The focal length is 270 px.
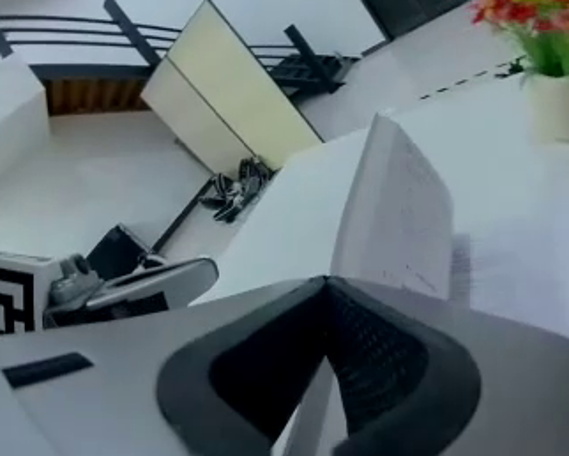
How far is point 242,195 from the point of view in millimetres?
3108

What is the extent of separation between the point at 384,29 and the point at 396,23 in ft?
0.843

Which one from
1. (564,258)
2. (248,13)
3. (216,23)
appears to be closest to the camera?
(564,258)

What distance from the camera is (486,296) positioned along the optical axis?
7.86 inches

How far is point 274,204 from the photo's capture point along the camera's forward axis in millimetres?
625

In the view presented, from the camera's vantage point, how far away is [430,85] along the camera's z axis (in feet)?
6.573

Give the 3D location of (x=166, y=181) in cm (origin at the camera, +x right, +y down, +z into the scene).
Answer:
(-204.6, -73.0, 450.8)

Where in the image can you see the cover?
(391,209)

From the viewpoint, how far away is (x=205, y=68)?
7.585 ft

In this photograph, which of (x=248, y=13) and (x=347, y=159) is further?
(x=248, y=13)

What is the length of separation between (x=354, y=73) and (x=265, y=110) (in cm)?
251.3

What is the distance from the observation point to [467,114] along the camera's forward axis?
337 millimetres

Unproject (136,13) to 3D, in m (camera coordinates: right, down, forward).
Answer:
(-3.059, -3.819, 3.806)

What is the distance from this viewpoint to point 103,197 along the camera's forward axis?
3869mm

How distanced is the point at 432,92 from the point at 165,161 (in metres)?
4.280

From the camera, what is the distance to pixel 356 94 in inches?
124.59

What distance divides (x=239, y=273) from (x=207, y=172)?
15.696 ft

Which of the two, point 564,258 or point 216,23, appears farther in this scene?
point 216,23
